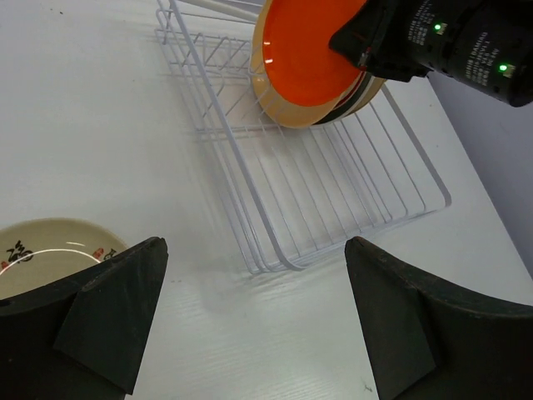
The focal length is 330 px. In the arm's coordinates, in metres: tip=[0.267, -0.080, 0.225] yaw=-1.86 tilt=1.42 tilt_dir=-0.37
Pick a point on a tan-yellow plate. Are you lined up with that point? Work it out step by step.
Tan-yellow plate: pixel (291, 116)
Going straight down, the gripper lands at: (164, 318)
Error right in the image: about 0.117 m
Error up in the image: about 0.256 m
Image right, in the arm's axes = (cos(yaw), sin(yaw)) = (cos(-1.86), sin(-1.86)) = (-0.285, -0.958)
Image up, in the arm's axes = (-sin(yaw), cos(yaw)) = (0.958, -0.285)
Move = error right * image right + error up * image up = 0.117 * (-0.285, -0.958) + 0.256 * (0.958, -0.285) = (0.212, -0.185) m
Target = tip + move = (0.267, -0.080) + (0.212, -0.185) = (0.479, -0.265) m
Length of the move = sqrt(0.212^2 + (-0.185)^2) = 0.281 m
Lined up (within 0.02 m)? 0.281 >= 0.02, so no
